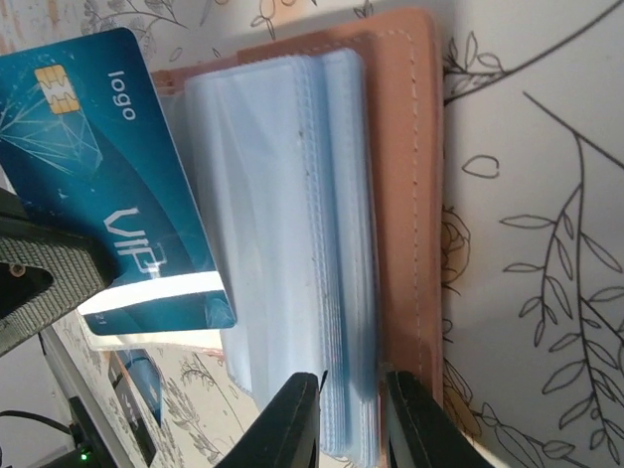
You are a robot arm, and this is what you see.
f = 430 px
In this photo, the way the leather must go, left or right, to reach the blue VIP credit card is left.
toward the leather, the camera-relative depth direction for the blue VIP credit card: closer
